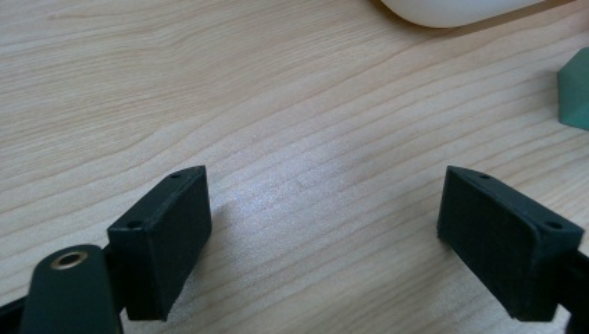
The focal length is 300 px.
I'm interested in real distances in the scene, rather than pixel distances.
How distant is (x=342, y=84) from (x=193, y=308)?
0.104m

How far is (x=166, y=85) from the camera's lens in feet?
0.437

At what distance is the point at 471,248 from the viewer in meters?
0.076

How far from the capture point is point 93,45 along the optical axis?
146 mm

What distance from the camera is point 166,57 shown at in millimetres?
142

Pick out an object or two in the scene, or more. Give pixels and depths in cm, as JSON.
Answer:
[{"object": "teal block", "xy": [574, 89], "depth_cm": 12.1}]

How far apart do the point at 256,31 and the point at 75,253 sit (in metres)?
0.127

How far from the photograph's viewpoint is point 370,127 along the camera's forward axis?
0.401ft

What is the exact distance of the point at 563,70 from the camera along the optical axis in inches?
5.22

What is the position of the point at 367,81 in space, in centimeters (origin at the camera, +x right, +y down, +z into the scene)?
(3.2, -3.8, 13.4)

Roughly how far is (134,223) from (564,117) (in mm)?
157

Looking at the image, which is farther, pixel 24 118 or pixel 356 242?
pixel 24 118

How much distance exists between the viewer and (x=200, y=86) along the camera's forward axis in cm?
13.3

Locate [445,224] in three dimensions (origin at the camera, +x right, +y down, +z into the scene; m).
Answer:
(0.048, 0.018, 0.096)

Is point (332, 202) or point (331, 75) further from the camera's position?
point (331, 75)

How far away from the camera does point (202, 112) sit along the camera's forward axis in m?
0.126

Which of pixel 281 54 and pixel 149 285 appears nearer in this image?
pixel 149 285

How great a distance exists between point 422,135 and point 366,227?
0.152ft
